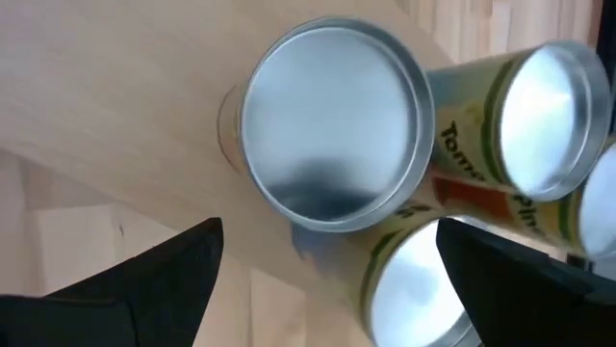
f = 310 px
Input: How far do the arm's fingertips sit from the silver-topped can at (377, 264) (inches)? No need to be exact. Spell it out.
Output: One inch
